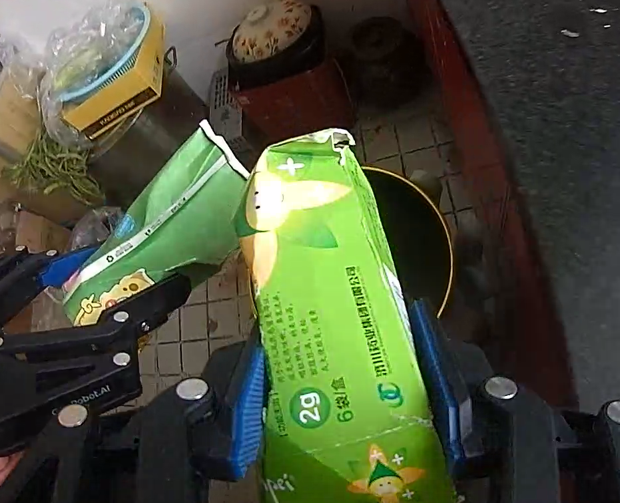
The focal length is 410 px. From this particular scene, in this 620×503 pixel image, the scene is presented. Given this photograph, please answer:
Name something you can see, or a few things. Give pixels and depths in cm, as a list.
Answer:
- green carton (339, 329): 10.3 cm

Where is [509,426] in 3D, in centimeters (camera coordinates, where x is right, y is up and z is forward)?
(3.7, -3.4, 6.6)

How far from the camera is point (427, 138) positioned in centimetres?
102.7

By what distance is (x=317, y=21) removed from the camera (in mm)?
901

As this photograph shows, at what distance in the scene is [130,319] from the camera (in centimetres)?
17.2

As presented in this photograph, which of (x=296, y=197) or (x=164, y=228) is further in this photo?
(x=164, y=228)

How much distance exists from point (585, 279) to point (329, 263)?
0.103 meters

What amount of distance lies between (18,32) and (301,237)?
1.318 m

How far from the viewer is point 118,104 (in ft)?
2.760

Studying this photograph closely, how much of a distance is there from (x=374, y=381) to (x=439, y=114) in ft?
3.536

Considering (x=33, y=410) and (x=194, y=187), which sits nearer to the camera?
(x=33, y=410)

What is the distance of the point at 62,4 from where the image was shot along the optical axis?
829 millimetres

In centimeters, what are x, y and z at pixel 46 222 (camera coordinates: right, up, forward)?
(-92.9, 7.8, 122.0)

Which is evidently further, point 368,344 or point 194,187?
point 194,187

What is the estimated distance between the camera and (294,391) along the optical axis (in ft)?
0.319

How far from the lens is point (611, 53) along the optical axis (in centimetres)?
14.9

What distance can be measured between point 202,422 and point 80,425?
26mm

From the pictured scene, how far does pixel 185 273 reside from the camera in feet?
0.676
